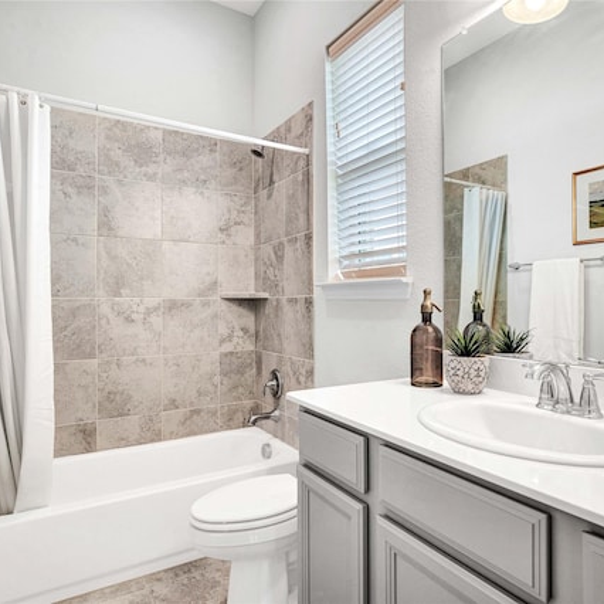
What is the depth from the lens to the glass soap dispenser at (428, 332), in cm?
140.3
